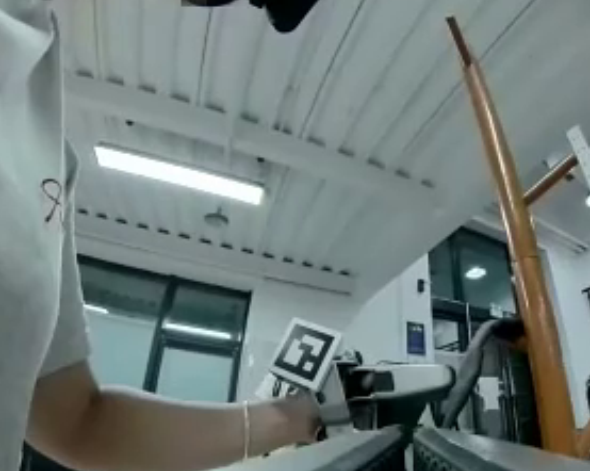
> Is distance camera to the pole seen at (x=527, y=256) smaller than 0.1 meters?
No.
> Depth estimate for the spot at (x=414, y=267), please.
4.50 meters.
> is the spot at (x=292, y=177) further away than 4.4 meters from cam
No.
